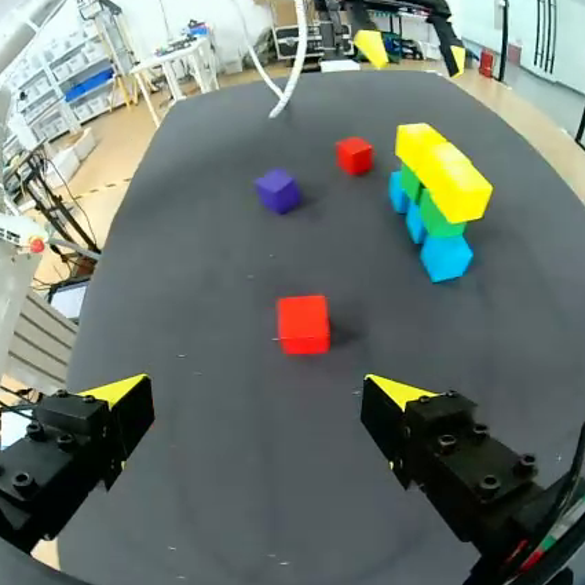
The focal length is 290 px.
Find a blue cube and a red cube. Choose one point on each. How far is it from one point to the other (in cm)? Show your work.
Blue cube: at (446, 256), depth ≈ 19.1 cm
Red cube: at (303, 315), depth ≈ 18.5 cm
Offset across the image ≈ 11.9 cm
Depth offset = 19.1 − 18.5 = 0.6 cm
Distance = √(offset across the image² + depth offset²) = √(11.9² + 0.6²) = 11.9 cm
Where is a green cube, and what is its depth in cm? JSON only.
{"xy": [438, 226], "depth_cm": 19.2}
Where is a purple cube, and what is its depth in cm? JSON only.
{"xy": [278, 190], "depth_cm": 26.4}
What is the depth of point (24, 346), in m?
0.379
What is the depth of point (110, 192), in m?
1.884
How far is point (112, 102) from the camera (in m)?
3.196
